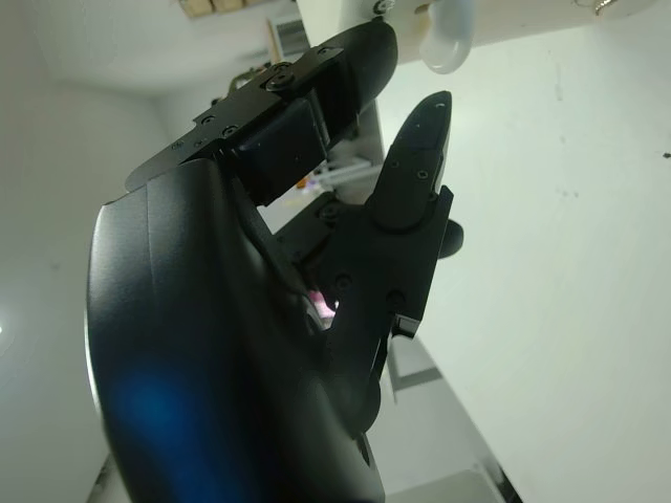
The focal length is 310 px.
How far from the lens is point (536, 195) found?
279 millimetres

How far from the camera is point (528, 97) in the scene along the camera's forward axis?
0.254m

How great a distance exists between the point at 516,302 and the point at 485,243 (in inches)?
2.97

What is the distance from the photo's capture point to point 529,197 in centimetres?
28.7

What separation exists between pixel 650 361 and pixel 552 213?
5.01 inches

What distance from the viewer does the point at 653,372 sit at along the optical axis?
21.5 centimetres

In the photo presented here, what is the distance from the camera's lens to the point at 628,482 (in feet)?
0.860

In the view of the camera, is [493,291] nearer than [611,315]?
No

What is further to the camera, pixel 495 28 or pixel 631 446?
pixel 631 446

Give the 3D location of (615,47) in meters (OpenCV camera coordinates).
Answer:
(0.172, -0.116, 0.179)

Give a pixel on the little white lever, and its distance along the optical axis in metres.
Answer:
[449,41], 0.111 metres

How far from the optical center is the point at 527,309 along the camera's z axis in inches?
13.44

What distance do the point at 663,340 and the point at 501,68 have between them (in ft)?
0.791

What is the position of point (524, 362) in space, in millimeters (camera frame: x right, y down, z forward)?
(241, 145, 378)

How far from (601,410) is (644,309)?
128mm

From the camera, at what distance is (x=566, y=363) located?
1.000ft

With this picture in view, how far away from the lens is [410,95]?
0.466 meters

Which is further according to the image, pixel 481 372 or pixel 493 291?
pixel 481 372
